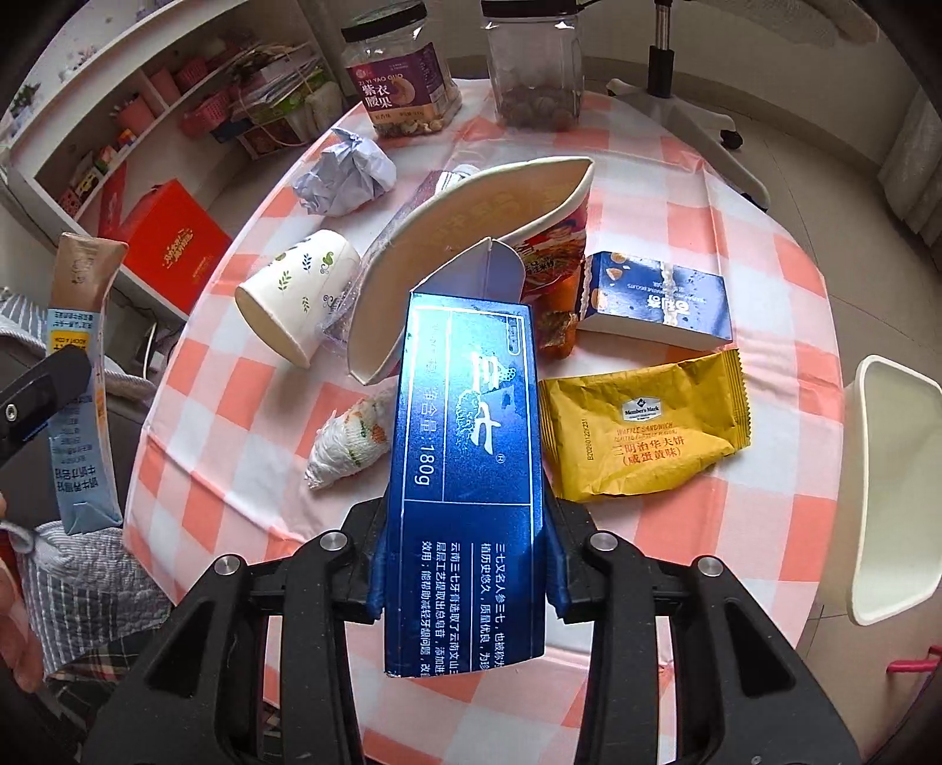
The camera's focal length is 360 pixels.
> Say someone nudges the yellow wrapper straight away from the middle of the picture. Would it slide right or left?
right
> I want a half-size crop that includes the yellow wrapper. Which half do I discard, left or right?
left
